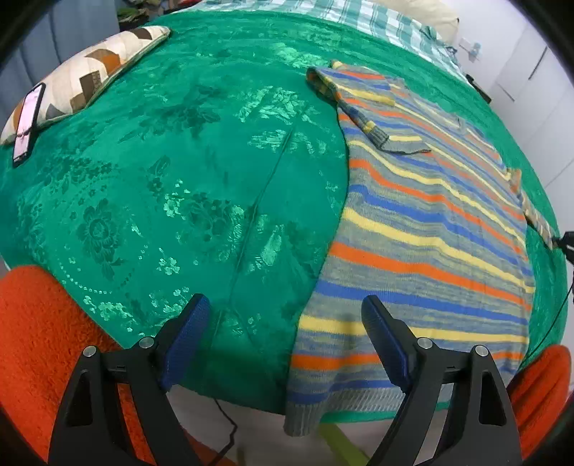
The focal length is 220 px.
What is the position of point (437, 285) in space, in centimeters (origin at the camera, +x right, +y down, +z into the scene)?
(12.6, 3.9, 15.2)

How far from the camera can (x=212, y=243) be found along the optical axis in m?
0.14

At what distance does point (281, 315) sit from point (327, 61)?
407 millimetres

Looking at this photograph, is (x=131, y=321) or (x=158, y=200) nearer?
(x=131, y=321)

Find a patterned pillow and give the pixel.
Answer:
(89,75)

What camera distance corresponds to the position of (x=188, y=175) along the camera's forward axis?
0.512 ft

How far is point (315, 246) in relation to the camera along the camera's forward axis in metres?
0.15

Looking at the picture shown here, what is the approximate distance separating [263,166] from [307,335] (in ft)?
0.41

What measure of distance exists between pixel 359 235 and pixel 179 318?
0.418 ft

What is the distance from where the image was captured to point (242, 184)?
0.520 feet

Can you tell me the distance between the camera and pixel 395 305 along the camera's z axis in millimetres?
141

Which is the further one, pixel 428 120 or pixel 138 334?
pixel 428 120

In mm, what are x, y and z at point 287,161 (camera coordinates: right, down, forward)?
(2, -62, 173)

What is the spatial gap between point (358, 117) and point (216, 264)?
203mm

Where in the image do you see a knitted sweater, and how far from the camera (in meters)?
(423, 229), 0.170 meters

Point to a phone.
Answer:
(28, 118)

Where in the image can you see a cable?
[232,440]

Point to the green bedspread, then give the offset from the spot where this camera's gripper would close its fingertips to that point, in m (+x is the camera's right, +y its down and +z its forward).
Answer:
(187, 172), offset (-0.077, -0.086, 0.026)

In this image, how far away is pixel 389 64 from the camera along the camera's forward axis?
1.226 feet

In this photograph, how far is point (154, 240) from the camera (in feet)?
0.43

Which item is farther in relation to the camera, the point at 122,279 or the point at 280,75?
the point at 280,75

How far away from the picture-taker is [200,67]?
24.1cm
